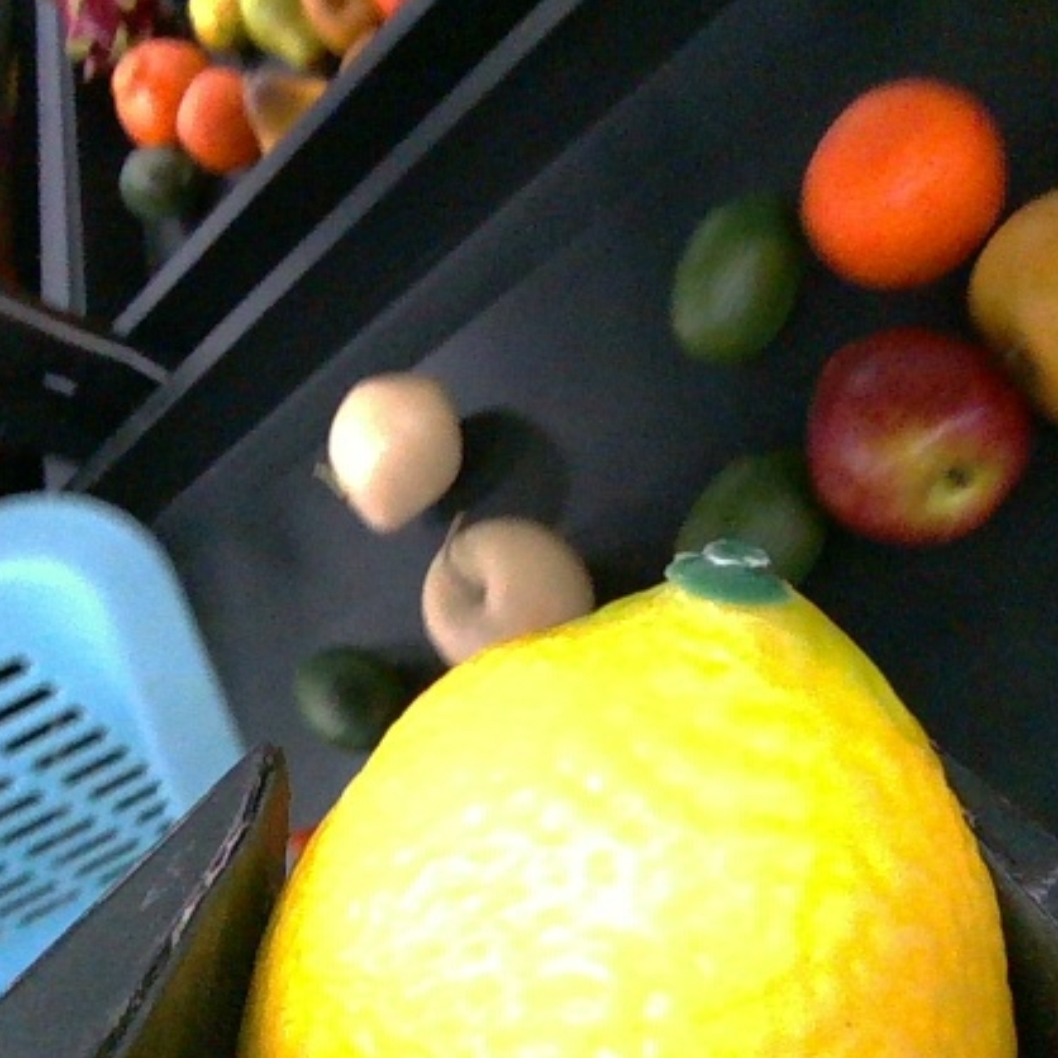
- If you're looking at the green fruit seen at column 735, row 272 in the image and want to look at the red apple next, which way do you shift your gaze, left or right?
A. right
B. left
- A. right
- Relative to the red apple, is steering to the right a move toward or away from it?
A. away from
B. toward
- B. toward
